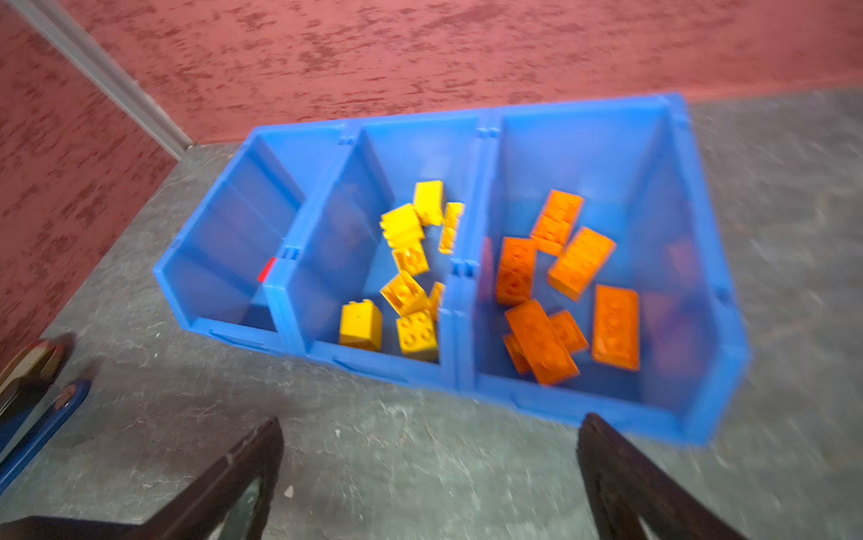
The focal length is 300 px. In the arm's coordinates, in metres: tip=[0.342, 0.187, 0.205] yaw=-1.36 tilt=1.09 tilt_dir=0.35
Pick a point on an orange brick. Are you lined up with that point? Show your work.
Orange brick: pixel (616, 319)
Going straight down, the gripper lands at: (488, 465)
Error right in the picture ~ 0.125 m
Error up in the picture ~ 0.096 m
Picture right, in the arm's axes = (cos(yaw), sin(yaw)) = (cos(-1.36), sin(-1.36)) = (0.209, -0.978)
Picture up, in the arm's axes = (-sin(yaw), cos(yaw)) = (0.978, 0.209)
Move = error right * picture right + error up * picture up = 0.125 * (0.209, -0.978) + 0.096 * (0.978, 0.209) = (0.120, -0.102) m
New position = tip + move = (0.342, 0.187) + (0.120, -0.102) = (0.462, 0.085) m
Length of the move = sqrt(0.120**2 + (-0.102)**2) = 0.157 m
Lined up (within 0.02 m)? 0.157 >= 0.02, so no
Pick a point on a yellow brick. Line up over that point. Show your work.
Yellow brick: pixel (361, 316)
Going straight down, the gripper lands at: (488, 465)
Error right in the picture ~ -0.106 m
Error up in the picture ~ 0.119 m
Picture right, in the arm's axes = (cos(yaw), sin(yaw)) = (cos(-1.36), sin(-1.36)) = (0.209, -0.978)
Picture up, in the arm's axes = (-sin(yaw), cos(yaw)) = (0.978, 0.209)
Move = error right * picture right + error up * picture up = -0.106 * (0.209, -0.978) + 0.119 * (0.978, 0.209) = (0.094, 0.129) m
New position = tip + move = (0.342, 0.187) + (0.094, 0.129) = (0.436, 0.316) m
Length of the move = sqrt(0.094**2 + 0.129**2) = 0.160 m
Lined up to begin with (within 0.02 m)? 0.160 >= 0.02, so no
